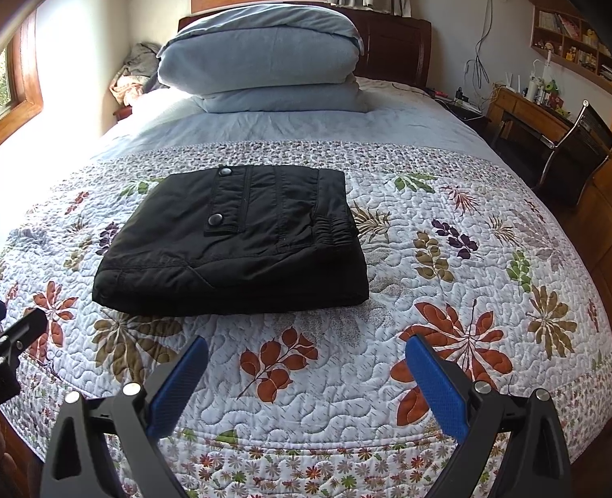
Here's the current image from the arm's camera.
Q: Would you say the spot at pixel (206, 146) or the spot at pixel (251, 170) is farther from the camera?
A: the spot at pixel (206, 146)
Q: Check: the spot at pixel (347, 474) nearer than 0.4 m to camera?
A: yes
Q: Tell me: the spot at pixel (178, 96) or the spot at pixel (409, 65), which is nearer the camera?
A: the spot at pixel (178, 96)
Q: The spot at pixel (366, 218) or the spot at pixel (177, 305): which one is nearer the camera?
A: the spot at pixel (177, 305)
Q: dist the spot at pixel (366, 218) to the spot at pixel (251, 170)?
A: 0.193 m
